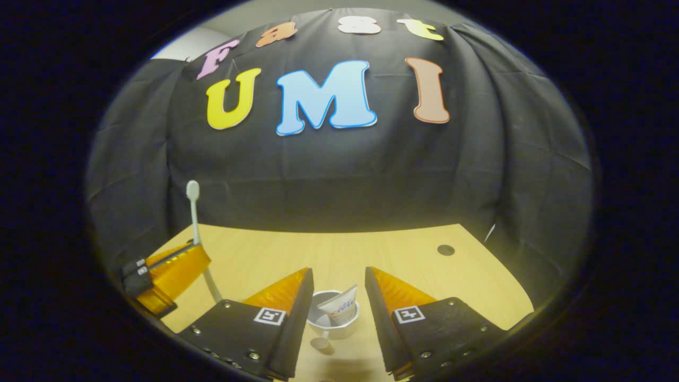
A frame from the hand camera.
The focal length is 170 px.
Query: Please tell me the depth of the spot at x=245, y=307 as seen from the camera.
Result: Looks like 6.3 centimeters.
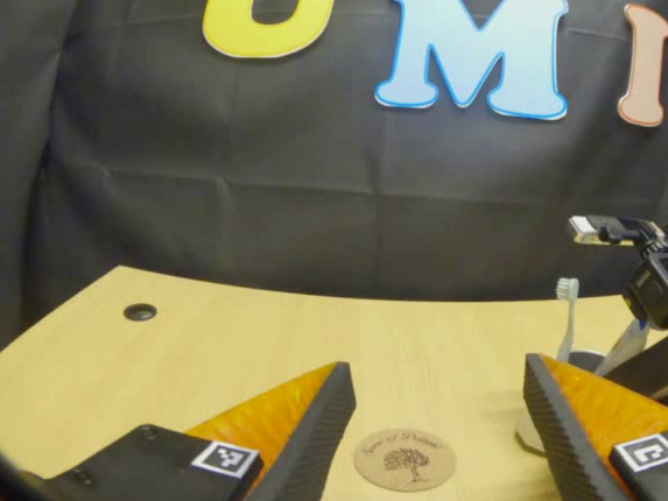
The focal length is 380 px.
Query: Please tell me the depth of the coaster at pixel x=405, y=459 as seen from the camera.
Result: Looks like 32.4 centimeters.
